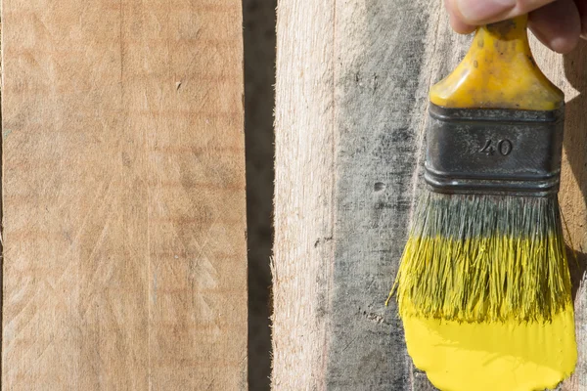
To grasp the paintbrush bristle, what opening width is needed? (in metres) 0.050 m
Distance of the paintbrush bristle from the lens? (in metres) 0.321 m
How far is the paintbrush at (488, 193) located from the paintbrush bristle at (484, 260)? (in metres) 0.022 m
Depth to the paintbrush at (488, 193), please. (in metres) 0.316 m
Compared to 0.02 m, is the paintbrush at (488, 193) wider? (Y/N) Y
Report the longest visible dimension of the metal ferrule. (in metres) 0.040 m
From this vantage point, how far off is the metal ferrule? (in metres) 0.310 m
